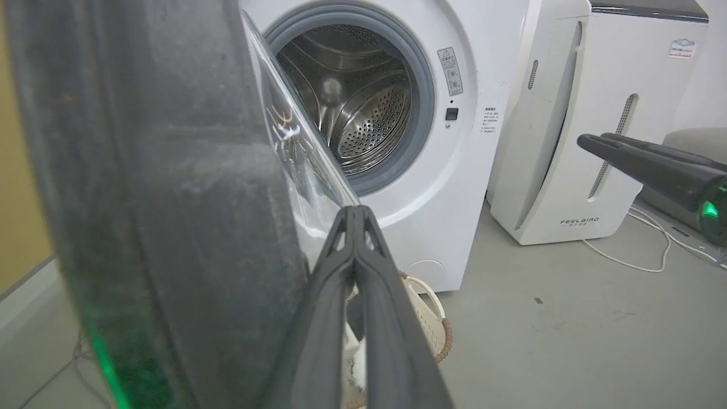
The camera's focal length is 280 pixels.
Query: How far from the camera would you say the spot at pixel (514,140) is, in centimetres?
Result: ~90 cm
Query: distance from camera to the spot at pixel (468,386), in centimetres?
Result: ~55 cm
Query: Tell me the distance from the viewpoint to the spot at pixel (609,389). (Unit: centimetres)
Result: ~53 cm
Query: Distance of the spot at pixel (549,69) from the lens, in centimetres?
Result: ~73 cm
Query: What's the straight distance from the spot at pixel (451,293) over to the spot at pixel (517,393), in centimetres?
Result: ~27 cm
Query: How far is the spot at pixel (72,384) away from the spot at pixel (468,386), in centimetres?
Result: ~80 cm
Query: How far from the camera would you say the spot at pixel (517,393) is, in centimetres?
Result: ~53 cm
